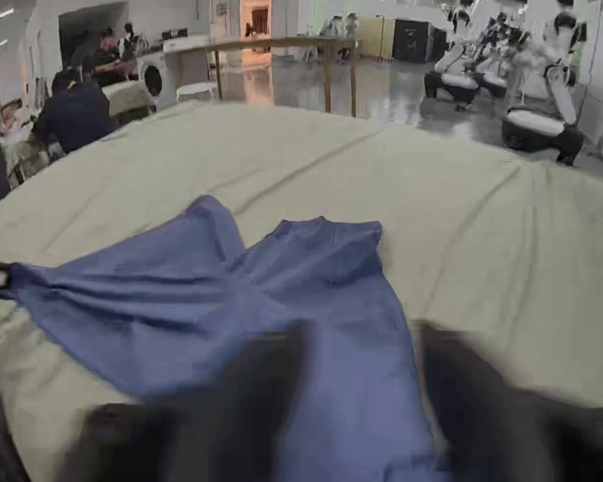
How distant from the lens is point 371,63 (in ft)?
19.026

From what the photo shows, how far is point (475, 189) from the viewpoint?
0.487m

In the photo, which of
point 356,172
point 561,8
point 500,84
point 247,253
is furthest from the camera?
point 500,84

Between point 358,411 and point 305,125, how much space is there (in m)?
0.796

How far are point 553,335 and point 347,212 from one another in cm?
36.7

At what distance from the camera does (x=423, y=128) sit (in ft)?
6.949

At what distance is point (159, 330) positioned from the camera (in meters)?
0.306

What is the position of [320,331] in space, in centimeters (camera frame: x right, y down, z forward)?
(1.7, 9.8, 28.9)

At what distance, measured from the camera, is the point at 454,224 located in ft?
1.339

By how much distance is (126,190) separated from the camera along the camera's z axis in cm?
57.7

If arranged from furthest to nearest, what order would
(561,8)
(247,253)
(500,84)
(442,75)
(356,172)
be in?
(500,84) → (442,75) → (561,8) → (356,172) → (247,253)

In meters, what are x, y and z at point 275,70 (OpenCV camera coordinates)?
(-0.761, -3.795, 5.455)

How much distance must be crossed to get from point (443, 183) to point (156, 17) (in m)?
8.048

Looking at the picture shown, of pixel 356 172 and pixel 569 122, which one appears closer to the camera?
pixel 356 172

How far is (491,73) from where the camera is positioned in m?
3.176

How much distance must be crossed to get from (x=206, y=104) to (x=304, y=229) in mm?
1084

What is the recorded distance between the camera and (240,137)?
0.772 metres

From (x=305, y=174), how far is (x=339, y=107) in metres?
2.622

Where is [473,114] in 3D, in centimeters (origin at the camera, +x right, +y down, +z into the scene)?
(193.5, -144.4, 247.8)

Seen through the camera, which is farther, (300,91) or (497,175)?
(300,91)

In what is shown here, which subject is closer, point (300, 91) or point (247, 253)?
point (247, 253)

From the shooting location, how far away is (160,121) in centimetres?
102.1

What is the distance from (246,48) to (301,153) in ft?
5.289
